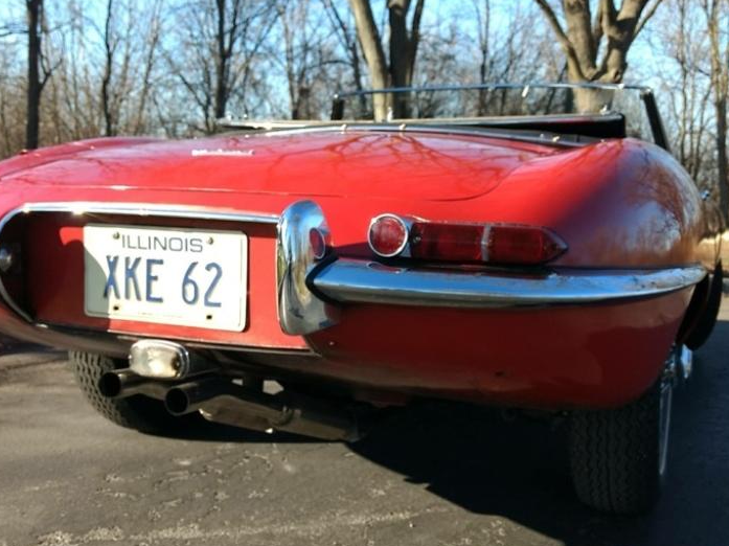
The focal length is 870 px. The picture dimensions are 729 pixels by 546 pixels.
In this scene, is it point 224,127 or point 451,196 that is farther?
point 224,127

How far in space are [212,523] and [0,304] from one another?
0.94 meters

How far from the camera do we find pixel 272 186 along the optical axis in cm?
228

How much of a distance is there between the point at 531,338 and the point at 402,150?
0.77 metres

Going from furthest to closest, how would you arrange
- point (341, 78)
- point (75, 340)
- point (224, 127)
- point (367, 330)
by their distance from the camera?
point (341, 78) → point (224, 127) → point (75, 340) → point (367, 330)

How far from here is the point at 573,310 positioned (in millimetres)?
1985

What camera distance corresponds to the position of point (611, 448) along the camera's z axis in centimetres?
266

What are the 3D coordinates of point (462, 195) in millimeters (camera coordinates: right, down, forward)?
(238, -188, 2106)

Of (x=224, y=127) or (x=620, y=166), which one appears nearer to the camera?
(x=620, y=166)

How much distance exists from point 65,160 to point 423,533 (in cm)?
164

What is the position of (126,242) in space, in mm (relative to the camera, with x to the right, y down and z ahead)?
(-646, -83, 2368)

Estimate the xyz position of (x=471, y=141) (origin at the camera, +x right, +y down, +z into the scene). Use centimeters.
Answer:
(32, -40, 265)

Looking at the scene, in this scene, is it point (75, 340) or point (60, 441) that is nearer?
point (75, 340)

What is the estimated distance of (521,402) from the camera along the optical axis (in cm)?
221

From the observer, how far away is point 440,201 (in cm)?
209

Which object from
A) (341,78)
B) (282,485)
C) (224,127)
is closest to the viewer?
(282,485)

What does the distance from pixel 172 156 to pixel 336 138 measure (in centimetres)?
51

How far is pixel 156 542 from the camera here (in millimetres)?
2627

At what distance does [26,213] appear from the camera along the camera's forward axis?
2456 millimetres

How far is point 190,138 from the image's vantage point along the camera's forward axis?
3.35 m

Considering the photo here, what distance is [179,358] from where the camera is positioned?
229cm

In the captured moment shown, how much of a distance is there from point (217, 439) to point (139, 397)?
1.23 feet

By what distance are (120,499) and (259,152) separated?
1296mm
